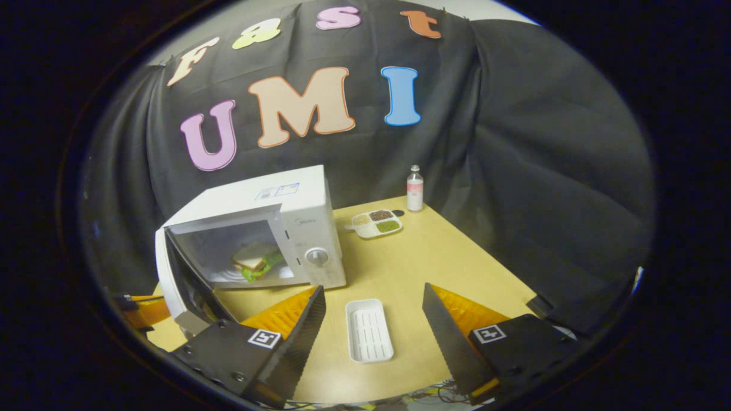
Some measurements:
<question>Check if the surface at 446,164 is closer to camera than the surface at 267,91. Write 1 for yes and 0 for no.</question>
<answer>0</answer>
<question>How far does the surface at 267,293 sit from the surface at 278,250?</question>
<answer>A string stretched from the surface at 278,250 to the surface at 267,293 would measure 137mm.</answer>
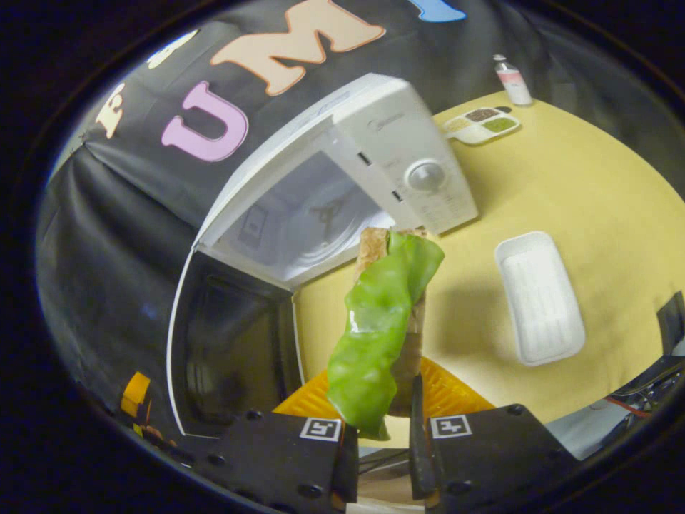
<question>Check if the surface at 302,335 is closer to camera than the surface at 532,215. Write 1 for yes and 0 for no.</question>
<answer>0</answer>
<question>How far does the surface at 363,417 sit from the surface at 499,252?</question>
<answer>A string stretched from the surface at 499,252 to the surface at 363,417 would measure 252mm.</answer>
